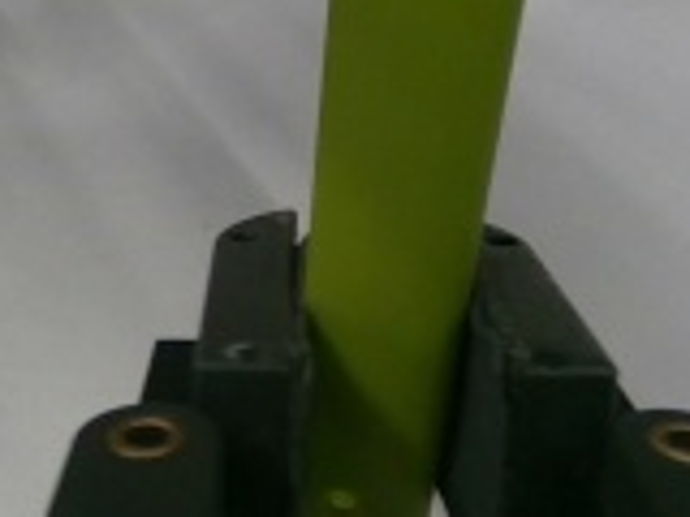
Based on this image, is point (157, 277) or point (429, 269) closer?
point (429, 269)

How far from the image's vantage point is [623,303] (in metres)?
0.180

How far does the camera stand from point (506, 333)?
8.1 centimetres

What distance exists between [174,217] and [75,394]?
43mm

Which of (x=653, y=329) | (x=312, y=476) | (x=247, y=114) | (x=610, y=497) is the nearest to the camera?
(x=610, y=497)

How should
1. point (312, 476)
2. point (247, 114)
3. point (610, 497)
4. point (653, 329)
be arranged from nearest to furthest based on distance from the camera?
point (610, 497) → point (312, 476) → point (653, 329) → point (247, 114)

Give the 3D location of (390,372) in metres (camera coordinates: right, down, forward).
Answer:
(0.004, 0.010, 0.087)

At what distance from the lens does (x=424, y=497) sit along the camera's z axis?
0.305 ft

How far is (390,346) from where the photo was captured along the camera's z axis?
0.282 feet

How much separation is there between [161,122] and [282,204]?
37mm

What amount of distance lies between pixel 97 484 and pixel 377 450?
1.31 inches

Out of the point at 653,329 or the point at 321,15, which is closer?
the point at 653,329

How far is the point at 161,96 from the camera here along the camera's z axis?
21.3 cm

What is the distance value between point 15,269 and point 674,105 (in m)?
0.145

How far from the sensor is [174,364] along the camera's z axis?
86 mm

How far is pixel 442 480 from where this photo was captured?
93 mm

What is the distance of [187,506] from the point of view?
0.062 meters

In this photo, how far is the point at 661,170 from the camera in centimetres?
19.9

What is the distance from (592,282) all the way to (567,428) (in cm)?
11.2

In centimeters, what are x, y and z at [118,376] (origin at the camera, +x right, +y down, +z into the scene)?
(-4.2, 2.2, 17.2)

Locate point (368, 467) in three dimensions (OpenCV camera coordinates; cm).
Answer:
(0.2, 2.0, 9.1)

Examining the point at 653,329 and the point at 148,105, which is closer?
the point at 653,329
